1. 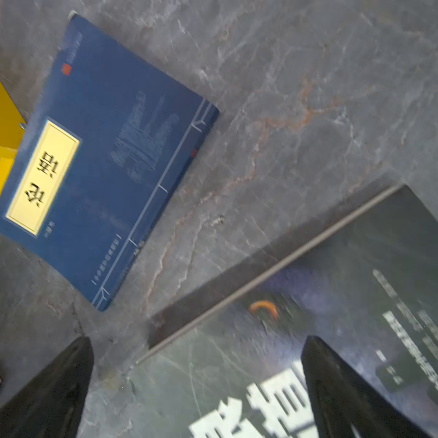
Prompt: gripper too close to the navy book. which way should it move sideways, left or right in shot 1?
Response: right

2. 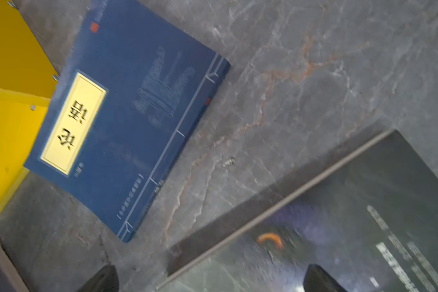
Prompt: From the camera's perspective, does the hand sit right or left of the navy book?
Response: right

